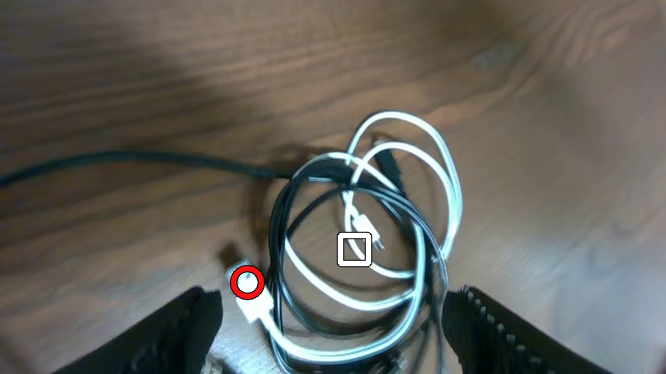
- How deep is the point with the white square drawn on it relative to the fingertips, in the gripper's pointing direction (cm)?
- It's 9.7 cm.
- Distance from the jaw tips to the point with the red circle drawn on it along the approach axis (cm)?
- Estimated 5.1 cm.
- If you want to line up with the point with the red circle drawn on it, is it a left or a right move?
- My answer: left.
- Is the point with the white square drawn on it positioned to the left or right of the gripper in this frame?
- Pretty sure it's right.
